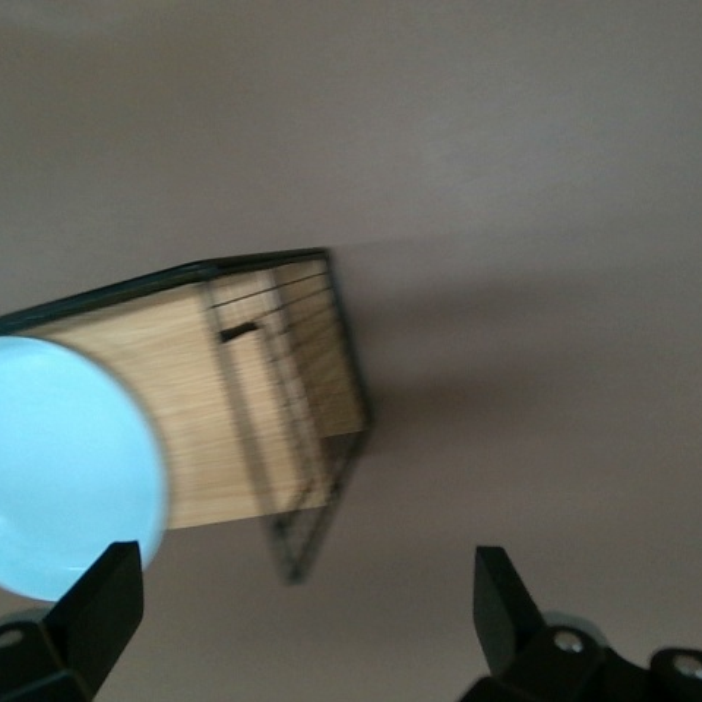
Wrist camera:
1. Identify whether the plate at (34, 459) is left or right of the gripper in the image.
I'm going with left.
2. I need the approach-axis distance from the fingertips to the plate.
Estimated 213 mm.
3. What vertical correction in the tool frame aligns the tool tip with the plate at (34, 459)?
Shift 37 mm down.
